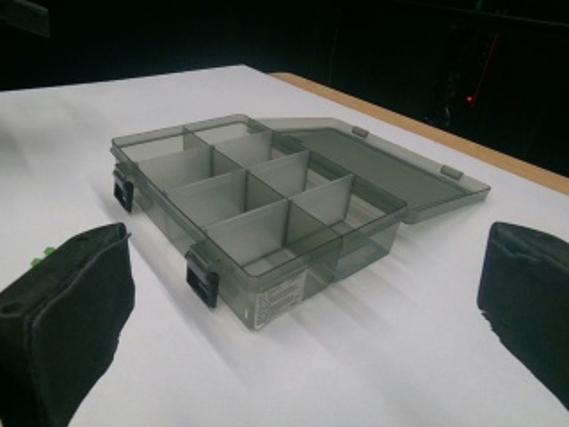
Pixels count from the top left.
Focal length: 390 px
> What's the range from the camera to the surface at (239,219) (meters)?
0.231
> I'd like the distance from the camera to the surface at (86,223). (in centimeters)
28.0
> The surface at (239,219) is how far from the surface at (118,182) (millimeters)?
116
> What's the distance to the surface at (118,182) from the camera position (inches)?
11.3
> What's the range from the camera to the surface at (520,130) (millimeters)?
1514
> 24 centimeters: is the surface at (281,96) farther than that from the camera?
yes
